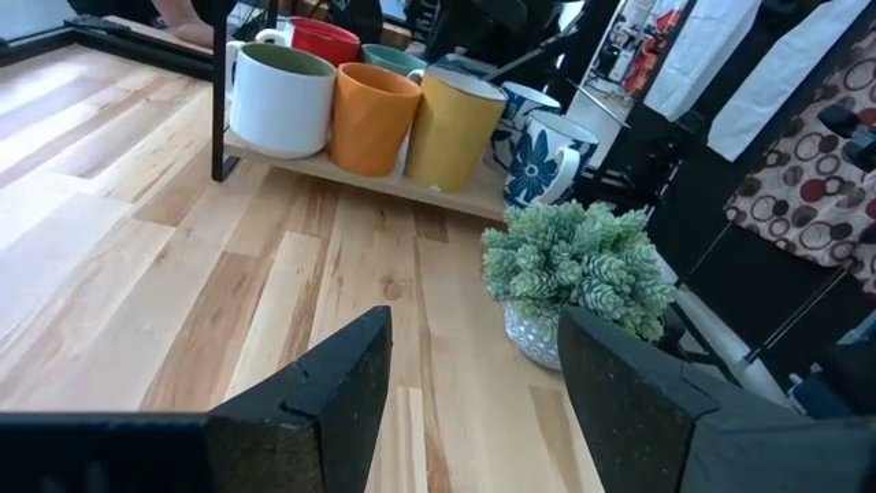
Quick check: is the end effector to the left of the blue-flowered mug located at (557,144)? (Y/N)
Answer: Y
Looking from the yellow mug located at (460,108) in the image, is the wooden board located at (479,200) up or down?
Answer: Down
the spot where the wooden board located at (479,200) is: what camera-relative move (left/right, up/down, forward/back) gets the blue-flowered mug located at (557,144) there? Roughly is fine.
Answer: 78 mm left; 54 mm down; 57 mm forward
